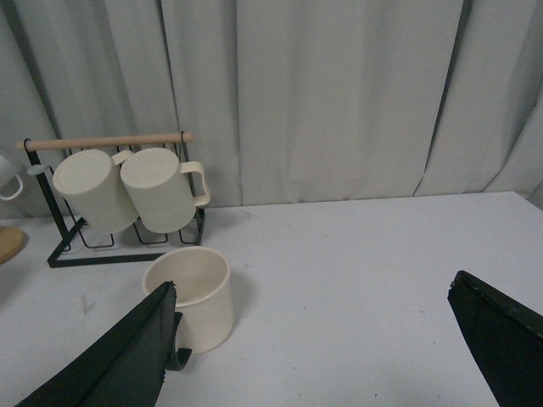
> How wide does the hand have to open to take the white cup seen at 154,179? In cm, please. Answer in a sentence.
The real-world width of the white cup seen at 154,179 is close to 10 centimeters.
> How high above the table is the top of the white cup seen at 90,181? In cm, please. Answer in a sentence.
Measured up from the table, the highest point of the white cup seen at 90,181 is at 17 centimeters.
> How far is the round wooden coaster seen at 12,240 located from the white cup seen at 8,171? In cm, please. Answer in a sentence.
Measured in 3D, the distance from the round wooden coaster seen at 12,240 to the white cup seen at 8,171 is 13 centimeters.
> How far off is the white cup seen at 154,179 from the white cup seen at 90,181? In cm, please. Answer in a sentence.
The straight-line distance between the white cup seen at 90,181 and the white cup seen at 154,179 is 8 centimeters.
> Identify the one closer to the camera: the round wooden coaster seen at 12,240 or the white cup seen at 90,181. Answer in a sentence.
Checking the round wooden coaster seen at 12,240 against the white cup seen at 90,181, the one with less depth is the white cup.
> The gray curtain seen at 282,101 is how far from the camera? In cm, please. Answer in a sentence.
The photo places the gray curtain seen at 282,101 at a depth of 52 centimeters.
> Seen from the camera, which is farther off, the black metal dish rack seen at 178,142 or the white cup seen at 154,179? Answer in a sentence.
Comparing the white cup seen at 154,179 and the black metal dish rack seen at 178,142, the more distant object is the black metal dish rack.
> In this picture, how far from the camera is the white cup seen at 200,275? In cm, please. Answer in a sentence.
The depth at the white cup seen at 200,275 is 43 centimeters.
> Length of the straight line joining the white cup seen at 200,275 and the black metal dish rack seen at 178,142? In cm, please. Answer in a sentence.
The Euclidean distance from the white cup seen at 200,275 to the black metal dish rack seen at 178,142 measures 20 centimeters.
